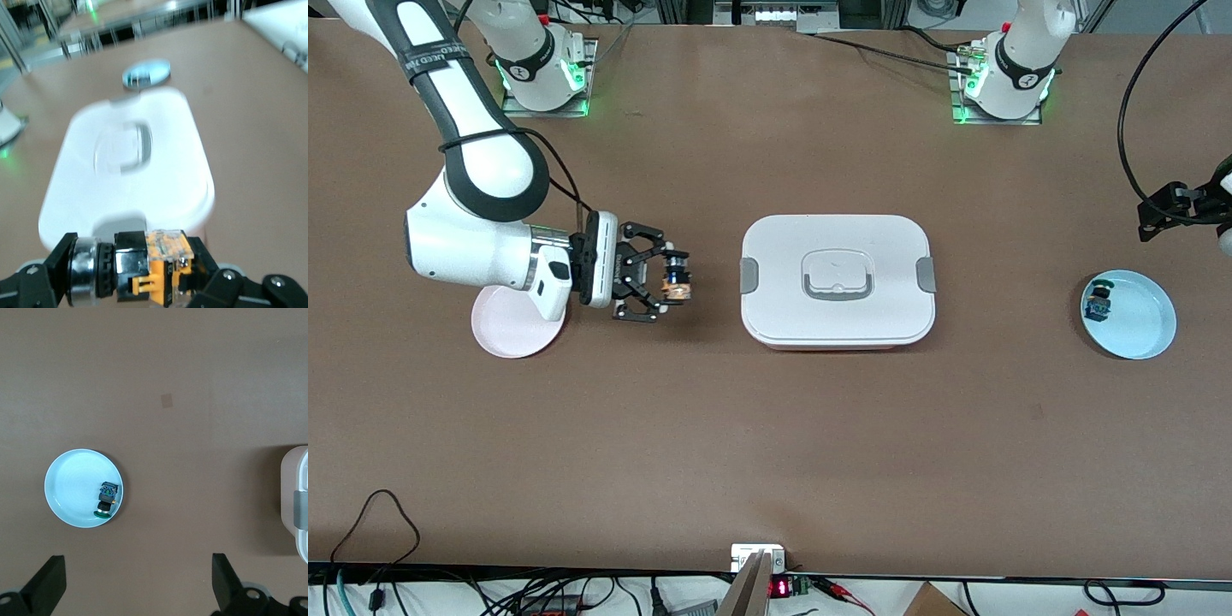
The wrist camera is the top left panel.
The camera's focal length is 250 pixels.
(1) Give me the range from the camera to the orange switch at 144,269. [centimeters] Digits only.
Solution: 12.4
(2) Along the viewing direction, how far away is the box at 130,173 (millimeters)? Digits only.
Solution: 348
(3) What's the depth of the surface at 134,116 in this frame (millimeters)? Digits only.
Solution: 455
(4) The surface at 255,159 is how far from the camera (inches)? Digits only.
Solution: 20.7
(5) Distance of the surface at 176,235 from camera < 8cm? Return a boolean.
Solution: false
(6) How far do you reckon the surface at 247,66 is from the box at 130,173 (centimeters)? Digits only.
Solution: 67.7
